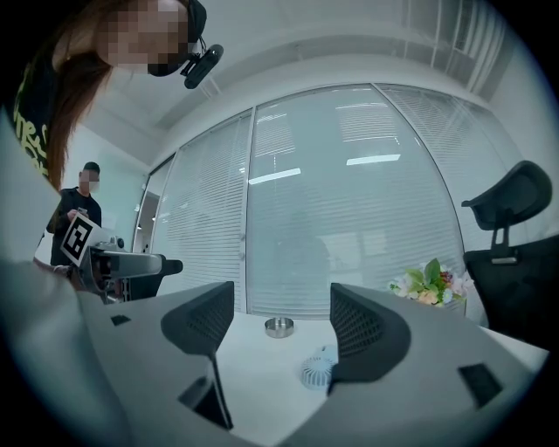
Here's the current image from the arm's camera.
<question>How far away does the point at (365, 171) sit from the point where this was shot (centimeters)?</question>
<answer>~55 cm</answer>
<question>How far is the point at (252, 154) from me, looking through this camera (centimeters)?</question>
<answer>~80 cm</answer>
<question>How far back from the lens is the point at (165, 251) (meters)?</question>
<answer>~0.85 m</answer>
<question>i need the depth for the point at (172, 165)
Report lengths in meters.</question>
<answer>~1.20 m</answer>
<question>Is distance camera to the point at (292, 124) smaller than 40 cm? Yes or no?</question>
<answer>No</answer>
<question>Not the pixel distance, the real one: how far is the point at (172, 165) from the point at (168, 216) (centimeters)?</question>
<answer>~70 cm</answer>
